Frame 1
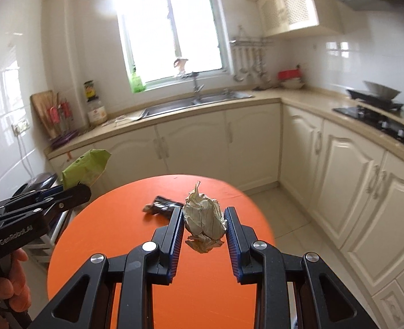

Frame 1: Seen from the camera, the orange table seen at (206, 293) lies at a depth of twenty-four centimetres.
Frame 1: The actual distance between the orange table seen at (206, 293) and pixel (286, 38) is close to two hundred three centimetres.
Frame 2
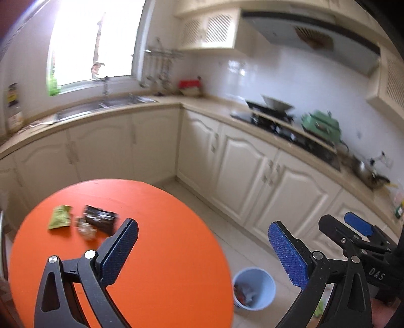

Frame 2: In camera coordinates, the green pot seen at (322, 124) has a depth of seventy-one centimetres.
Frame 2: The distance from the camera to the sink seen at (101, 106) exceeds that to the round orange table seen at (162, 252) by sixty-four centimetres.
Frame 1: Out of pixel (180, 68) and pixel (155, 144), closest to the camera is pixel (155, 144).
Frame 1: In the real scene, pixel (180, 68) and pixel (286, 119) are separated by ninety-four centimetres, point to point.
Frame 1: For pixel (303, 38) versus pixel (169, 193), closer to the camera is pixel (169, 193).
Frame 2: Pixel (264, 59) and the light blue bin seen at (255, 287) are one hundred eighty-two centimetres apart.
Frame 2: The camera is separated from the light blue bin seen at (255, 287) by eighty-two centimetres.
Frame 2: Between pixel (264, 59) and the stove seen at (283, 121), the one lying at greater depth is pixel (264, 59).
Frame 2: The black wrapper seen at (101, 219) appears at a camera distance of thirty-two centimetres.
